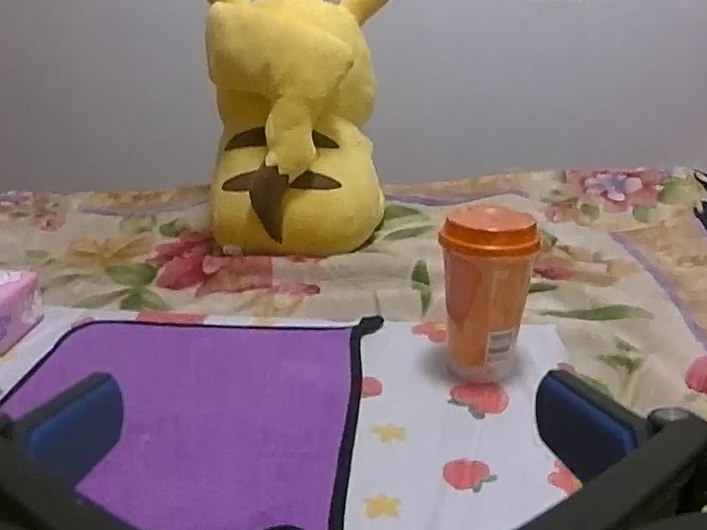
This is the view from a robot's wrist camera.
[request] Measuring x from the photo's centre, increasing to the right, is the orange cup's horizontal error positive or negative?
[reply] positive
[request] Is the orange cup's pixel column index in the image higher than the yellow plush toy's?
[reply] yes
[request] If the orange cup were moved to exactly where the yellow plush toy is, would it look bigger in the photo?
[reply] no
